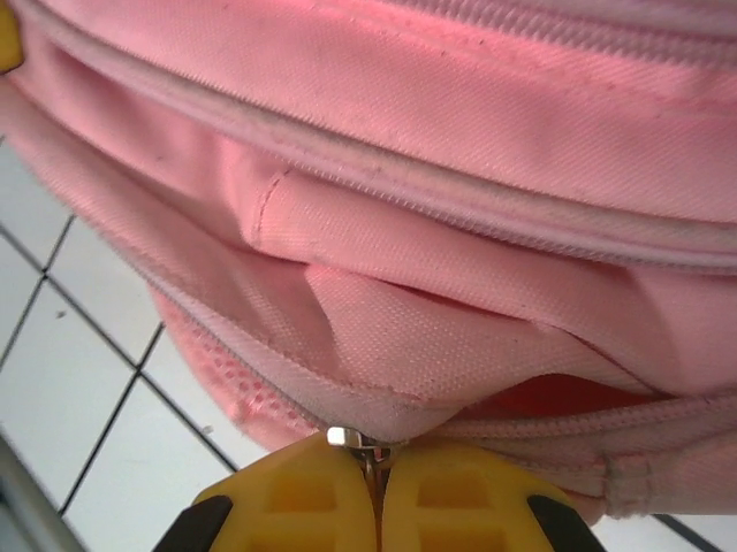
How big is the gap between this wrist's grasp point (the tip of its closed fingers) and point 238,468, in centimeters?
14.3

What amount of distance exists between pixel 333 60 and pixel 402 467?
67mm

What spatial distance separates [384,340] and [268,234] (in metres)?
0.03

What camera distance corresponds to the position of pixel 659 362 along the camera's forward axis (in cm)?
7.6

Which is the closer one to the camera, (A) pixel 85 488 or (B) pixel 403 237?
(B) pixel 403 237

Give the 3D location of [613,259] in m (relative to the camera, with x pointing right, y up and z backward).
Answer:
(0.039, 0.003, -0.072)

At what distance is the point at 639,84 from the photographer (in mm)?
65

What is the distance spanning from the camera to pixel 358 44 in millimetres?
75

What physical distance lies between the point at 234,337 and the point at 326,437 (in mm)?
24

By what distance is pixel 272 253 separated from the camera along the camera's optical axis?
0.288 feet

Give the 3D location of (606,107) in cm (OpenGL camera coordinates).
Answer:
(3.6, 2.6, -6.7)

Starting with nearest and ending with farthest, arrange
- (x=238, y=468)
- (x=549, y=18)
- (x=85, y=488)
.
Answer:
(x=549, y=18)
(x=238, y=468)
(x=85, y=488)

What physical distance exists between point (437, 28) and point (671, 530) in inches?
6.54

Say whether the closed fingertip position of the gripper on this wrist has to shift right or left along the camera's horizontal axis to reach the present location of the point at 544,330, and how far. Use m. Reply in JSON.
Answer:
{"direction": "right", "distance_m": 0.027}

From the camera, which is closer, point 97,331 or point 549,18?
point 549,18

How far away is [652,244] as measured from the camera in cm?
6.9

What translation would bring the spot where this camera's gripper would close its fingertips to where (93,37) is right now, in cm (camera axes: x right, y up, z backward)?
(-6.0, 8.6, -0.2)

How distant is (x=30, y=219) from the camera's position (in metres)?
0.29

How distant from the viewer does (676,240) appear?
0.223ft

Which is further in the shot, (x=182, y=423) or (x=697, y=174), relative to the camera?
(x=182, y=423)

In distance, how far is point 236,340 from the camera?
82 mm

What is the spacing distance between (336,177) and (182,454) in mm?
199

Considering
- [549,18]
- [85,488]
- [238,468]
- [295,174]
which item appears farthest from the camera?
[85,488]

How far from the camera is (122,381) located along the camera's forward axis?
244 millimetres

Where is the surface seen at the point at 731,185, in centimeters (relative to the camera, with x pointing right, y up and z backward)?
(5.3, 1.4, -6.5)

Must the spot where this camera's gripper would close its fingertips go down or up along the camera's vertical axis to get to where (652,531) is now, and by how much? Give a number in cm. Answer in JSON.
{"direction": "down", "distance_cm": 4.8}

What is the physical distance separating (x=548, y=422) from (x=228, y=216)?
0.242 feet
